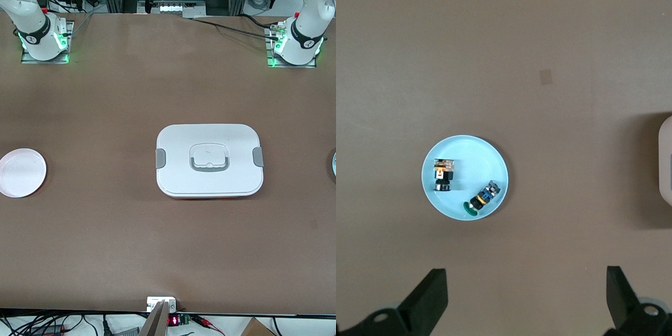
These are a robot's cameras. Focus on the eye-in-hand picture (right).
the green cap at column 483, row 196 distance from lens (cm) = 56
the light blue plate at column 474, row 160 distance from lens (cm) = 58
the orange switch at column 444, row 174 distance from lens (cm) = 55
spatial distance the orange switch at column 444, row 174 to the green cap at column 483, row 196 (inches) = 4
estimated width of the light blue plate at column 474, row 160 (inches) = 7
